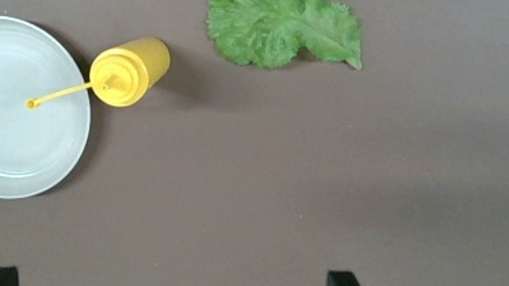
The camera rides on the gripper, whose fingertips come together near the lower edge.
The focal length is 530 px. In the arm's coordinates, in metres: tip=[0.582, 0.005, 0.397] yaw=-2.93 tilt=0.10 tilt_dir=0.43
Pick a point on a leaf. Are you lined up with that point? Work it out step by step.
Leaf: pixel (267, 7)
Going straight down, the gripper lands at: (232, 96)
Gap right in the image ≈ 0.036 m
Gap up in the image ≈ 0.092 m
Image right, in the arm's axes = (cos(yaw), sin(yaw)) = (cos(-2.93), sin(-2.93)) = (-0.978, -0.210)
Image up, in the arm's axes = (-sin(yaw), cos(yaw)) = (0.210, -0.978)
Move = gap right * image right + gap up * image up = 0.036 * (-0.978, -0.210) + 0.092 * (0.210, -0.978) = (-0.016, -0.098) m
Target = tip + move = (0.582, 0.005) + (-0.016, -0.098) = (0.566, -0.093) m
Distance to move = sqrt((-0.016)^2 + (-0.098)^2) = 0.099 m
Lined up (within 0.02 m)? 0.099 >= 0.02, so no
